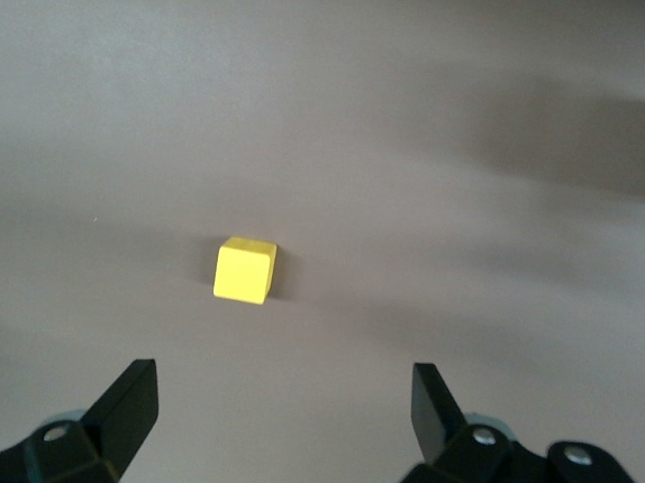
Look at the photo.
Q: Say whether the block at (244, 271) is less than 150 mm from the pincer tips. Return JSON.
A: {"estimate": false}
